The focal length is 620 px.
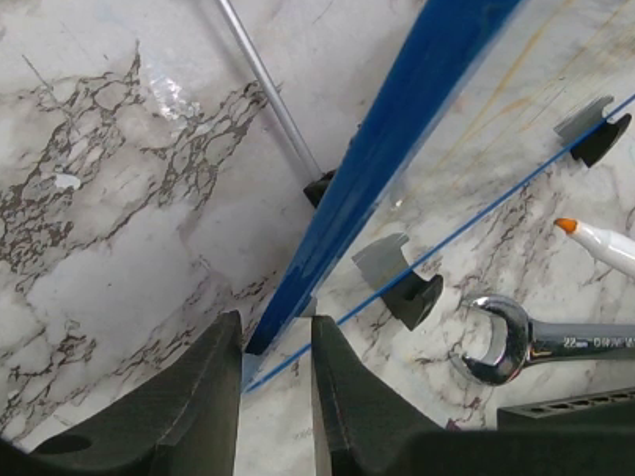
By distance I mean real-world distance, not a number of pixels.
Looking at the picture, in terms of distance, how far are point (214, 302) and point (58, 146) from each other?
0.08 meters

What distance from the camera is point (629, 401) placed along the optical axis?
311 mm

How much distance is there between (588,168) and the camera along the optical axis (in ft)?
1.09

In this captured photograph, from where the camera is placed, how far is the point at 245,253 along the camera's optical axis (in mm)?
239

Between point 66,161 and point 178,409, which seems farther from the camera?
point 66,161

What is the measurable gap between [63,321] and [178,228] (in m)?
0.05

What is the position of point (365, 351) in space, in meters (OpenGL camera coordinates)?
(0.020, -0.048, -0.263)

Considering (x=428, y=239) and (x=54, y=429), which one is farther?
(x=428, y=239)

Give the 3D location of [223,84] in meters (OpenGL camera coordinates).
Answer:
(-0.036, 0.060, -0.239)

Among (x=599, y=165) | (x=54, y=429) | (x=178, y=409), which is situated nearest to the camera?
(x=178, y=409)

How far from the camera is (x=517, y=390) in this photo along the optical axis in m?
0.30

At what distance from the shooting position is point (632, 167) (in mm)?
351

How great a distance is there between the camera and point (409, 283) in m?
0.26

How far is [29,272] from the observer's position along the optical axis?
204 millimetres

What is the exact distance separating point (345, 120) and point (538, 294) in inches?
5.34

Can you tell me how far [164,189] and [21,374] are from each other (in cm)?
8.0

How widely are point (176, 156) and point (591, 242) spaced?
0.15 metres

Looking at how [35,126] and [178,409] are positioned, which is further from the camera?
[35,126]

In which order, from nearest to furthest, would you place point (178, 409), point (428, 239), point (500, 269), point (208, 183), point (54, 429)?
point (178, 409), point (54, 429), point (208, 183), point (428, 239), point (500, 269)

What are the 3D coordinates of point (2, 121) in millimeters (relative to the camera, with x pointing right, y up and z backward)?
(-105, 39, -202)

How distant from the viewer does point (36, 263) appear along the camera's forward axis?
0.20 metres

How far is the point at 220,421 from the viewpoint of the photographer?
0.11m

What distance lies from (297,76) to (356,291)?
0.302 feet
